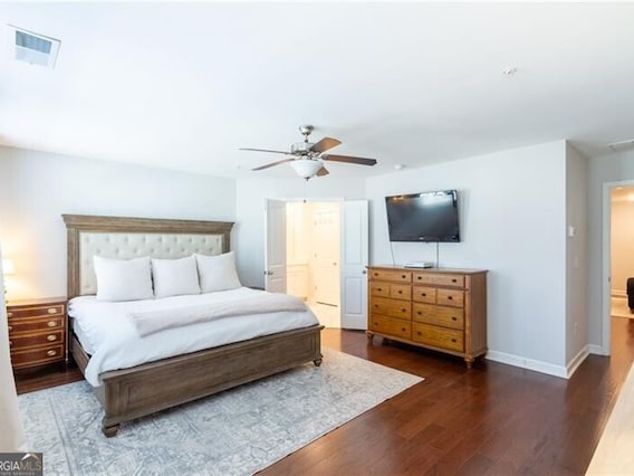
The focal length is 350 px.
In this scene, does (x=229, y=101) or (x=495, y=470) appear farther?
(x=229, y=101)

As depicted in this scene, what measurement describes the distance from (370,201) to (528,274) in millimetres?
2536

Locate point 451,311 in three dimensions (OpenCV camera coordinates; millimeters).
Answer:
(1570, 851, 4047)

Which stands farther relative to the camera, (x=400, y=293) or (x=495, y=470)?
(x=400, y=293)

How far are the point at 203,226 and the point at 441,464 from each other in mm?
4423

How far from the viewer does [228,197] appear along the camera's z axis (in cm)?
592

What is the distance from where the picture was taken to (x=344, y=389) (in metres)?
3.34

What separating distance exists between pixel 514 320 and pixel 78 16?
4580 millimetres

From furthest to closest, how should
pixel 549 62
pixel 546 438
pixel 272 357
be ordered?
pixel 272 357, pixel 546 438, pixel 549 62

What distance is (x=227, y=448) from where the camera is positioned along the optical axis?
244cm

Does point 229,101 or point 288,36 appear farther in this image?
point 229,101

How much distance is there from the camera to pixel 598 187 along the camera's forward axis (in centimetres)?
428

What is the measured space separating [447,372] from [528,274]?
56.6 inches

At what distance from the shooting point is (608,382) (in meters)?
3.40

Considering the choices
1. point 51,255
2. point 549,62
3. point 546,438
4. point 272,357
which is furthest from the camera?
point 51,255

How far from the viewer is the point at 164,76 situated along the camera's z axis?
2.33 meters

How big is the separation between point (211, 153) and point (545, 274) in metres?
4.05

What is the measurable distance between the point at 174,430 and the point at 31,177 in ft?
11.5

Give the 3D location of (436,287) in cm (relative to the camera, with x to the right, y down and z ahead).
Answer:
(145, 60, 419)

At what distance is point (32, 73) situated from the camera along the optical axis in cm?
235

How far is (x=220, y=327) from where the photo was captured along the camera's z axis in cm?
319

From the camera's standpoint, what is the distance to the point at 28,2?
1668 mm

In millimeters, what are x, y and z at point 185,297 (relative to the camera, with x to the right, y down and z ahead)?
(-1584, 724, 4343)
